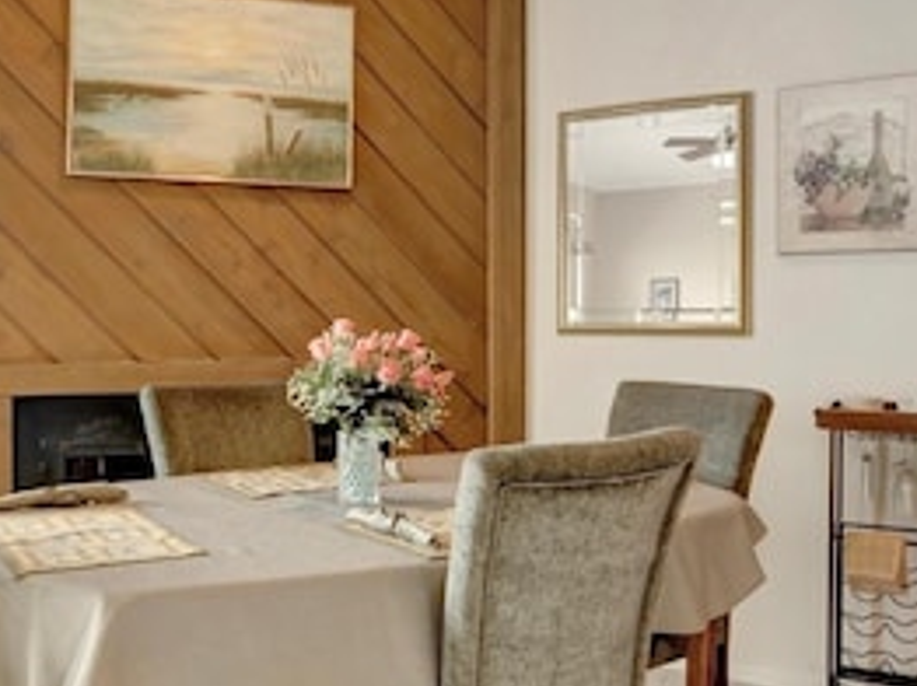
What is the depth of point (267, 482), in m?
2.428
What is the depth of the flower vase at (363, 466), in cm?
215.0
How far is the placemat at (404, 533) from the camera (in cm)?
188.3
